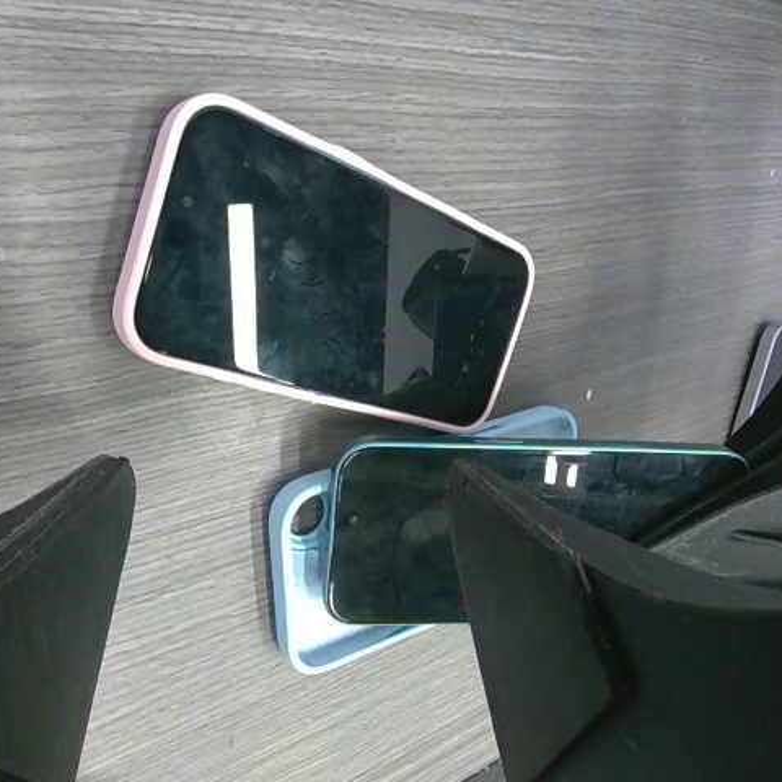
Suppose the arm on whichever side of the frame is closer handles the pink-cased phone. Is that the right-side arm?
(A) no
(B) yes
A
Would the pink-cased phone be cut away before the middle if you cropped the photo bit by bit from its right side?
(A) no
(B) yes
A
